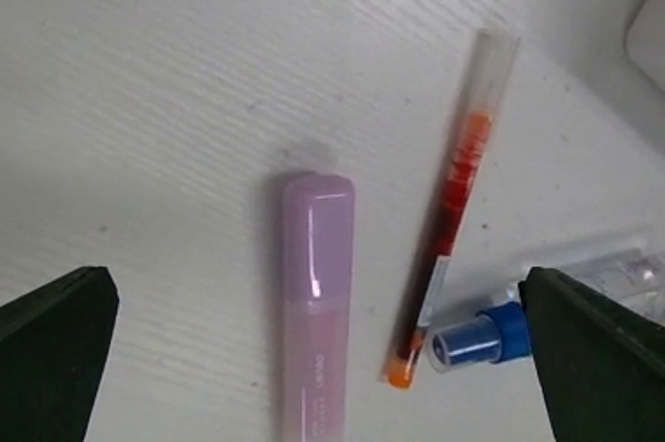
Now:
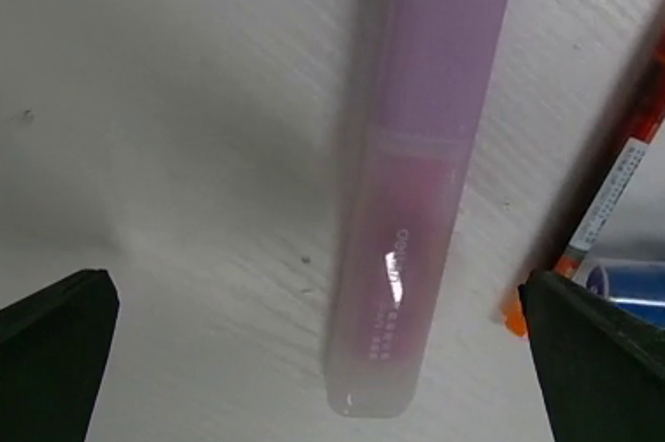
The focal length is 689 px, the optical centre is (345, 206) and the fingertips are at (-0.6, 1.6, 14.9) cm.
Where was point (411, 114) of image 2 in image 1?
[312, 290]
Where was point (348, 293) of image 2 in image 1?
[290, 401]
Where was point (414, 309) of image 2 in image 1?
[335, 397]
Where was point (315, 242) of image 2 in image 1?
[257, 371]
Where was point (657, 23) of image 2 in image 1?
[438, 183]
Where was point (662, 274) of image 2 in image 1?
[474, 327]
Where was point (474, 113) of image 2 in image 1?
[348, 277]
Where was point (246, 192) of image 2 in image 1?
[207, 355]
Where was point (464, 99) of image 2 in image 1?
[340, 270]
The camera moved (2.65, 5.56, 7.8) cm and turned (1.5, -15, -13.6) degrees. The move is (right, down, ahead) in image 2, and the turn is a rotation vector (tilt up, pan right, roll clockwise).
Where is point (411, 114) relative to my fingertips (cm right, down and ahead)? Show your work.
Same point in image 1: (312, 290)
Lens distortion: small
With the camera's turn undone = (312, 290) rotated by (-1.5, 15, 13.6) degrees = (471, 321)
Shift in y = 321 - 114 = 207 px
Pixels from centre = 321 - 206 = 115 px
Depth = (focal length · move down - pixels from centre · move ahead) / shift = (689 · 5.56 - 115 · 7.8) / 207 = (3830.84 - 897) / 207 = 2933.84 / 207 = 14.2 cm
Right of the camera = (x - centre x) · depth / focal length = (411 - 345) · 14.2 / 689 = 1.4 cm
Down from the camera = (y - centre y) · depth / focal length = (114 - 206) · 14.2 / 689 = -1.9 cm
Offset = (right, down, depth) - fingertips = (1.4, -1.9, 14.2) - (-0.6, 1.6, 14.9) = (2.0, -3.5, -0.7) cm
Between the fingers? no
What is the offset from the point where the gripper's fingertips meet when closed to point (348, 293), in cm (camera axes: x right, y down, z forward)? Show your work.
Same point in image 1: (290, 401)
Lens distortion: small
With the camera's turn undone = (290, 401) rotated by (-1.5, 15, 13.6) degrees = (423, 424)
Shift in y = 424 - 293 = 131 px
Pixels from centre = 424 - 206 = 218 px
Depth = (focal length · move down - pixels from centre · move ahead) / shift = (689 · 5.56 - 218 · 7.8) / 131 = (3830.84 - 1700.4) / 131 = 2130.44 / 131 = 16.3 cm
Right of the camera = (x - centre x) · depth / focal length = (348 - 345) · 16.3 / 689 = 0.1 cm
Down from the camera = (y - centre y) · depth / focal length = (293 - 206) · 16.3 / 689 = 2.1 cm
Offset = (right, down, depth) - fingertips = (0.1, 2.1, 16.3) - (-0.6, 1.6, 14.9) = (0.7, 0.5, 1.4) cm
Between the fingers? maybe
